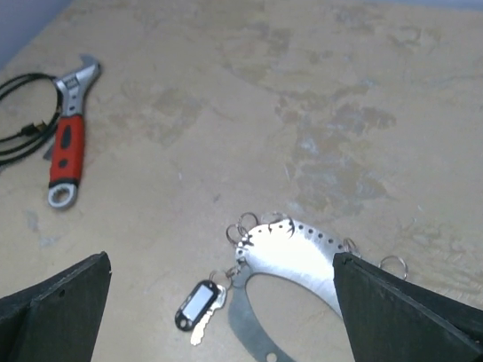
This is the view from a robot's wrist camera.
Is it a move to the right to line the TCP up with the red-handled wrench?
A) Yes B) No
B

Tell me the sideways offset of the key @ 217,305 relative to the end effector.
0.5 centimeters to the left.

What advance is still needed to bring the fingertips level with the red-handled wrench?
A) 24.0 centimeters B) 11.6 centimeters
A

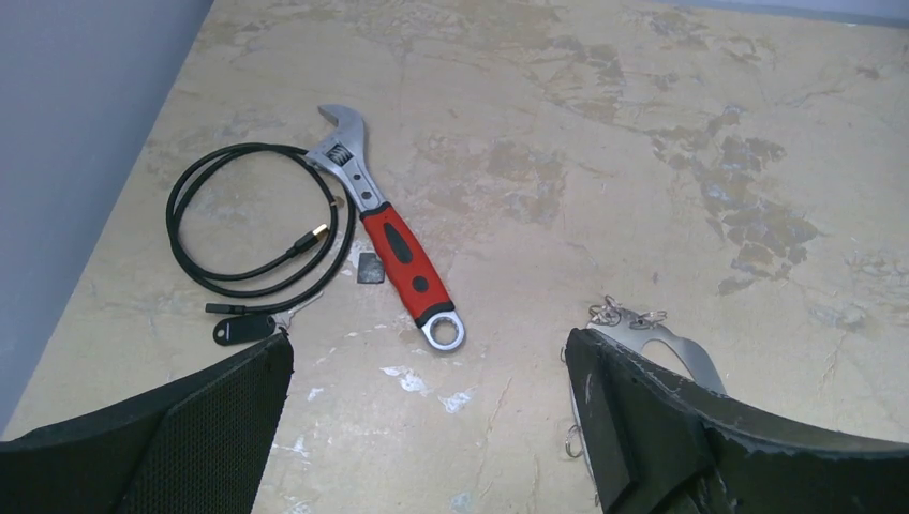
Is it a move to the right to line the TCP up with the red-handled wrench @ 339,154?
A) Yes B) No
B

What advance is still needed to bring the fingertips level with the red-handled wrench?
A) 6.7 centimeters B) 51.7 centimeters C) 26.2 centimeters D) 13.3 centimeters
C

